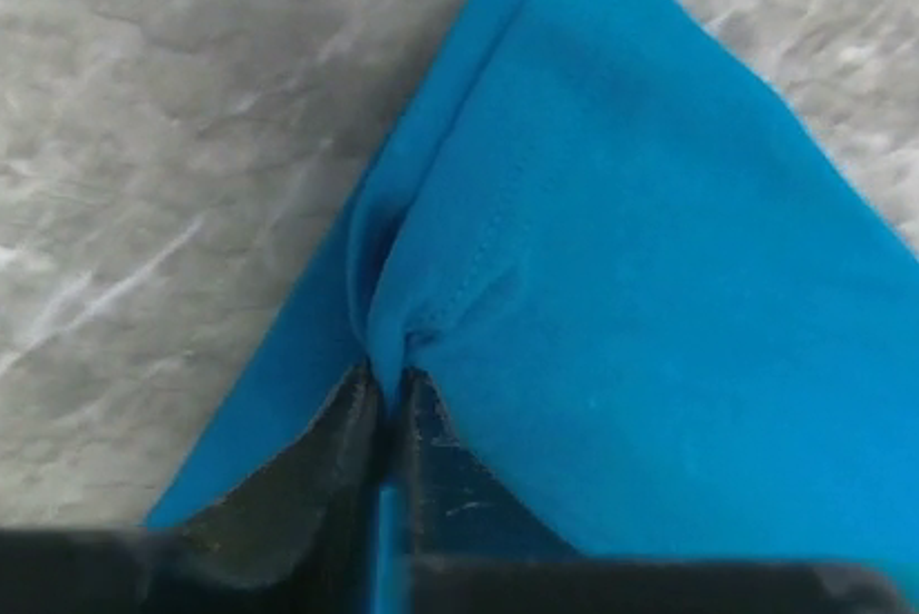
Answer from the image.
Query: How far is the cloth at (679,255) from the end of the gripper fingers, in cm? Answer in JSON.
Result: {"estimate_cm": 7.3}
